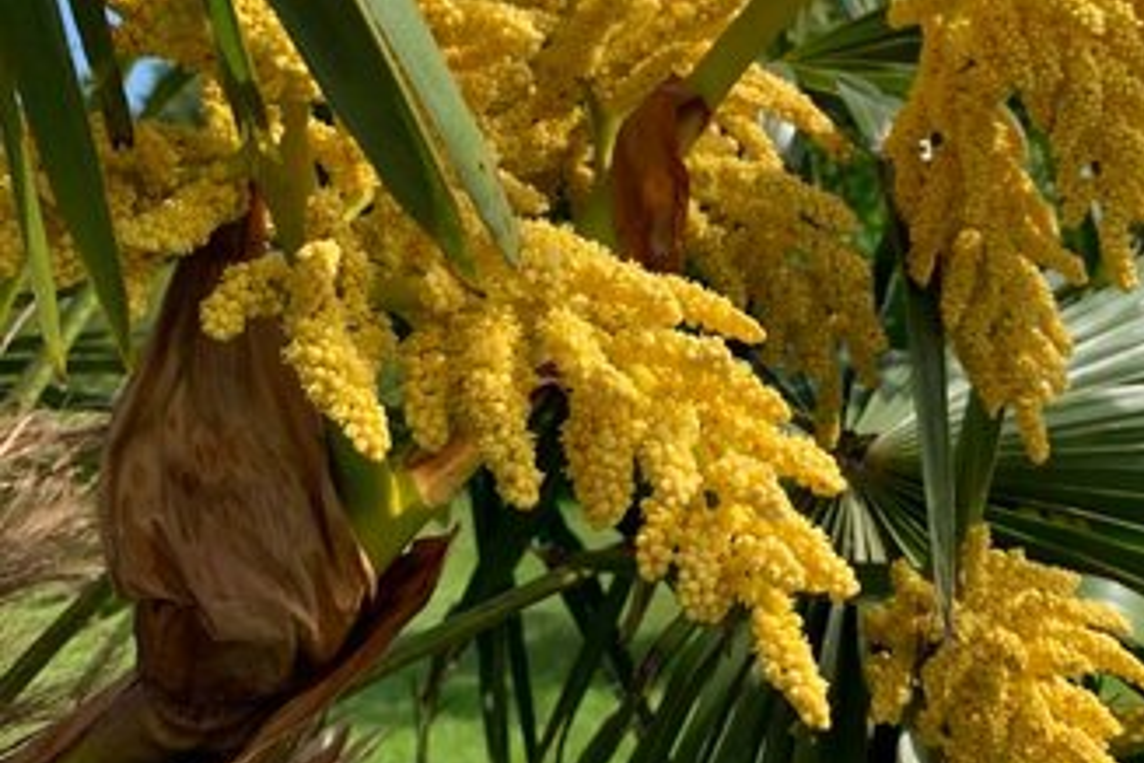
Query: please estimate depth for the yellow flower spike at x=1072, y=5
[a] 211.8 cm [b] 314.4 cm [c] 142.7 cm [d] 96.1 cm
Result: d
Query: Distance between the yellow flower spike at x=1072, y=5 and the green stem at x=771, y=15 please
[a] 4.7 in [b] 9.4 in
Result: a
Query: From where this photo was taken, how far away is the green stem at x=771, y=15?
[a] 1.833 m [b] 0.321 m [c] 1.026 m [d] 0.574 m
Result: c
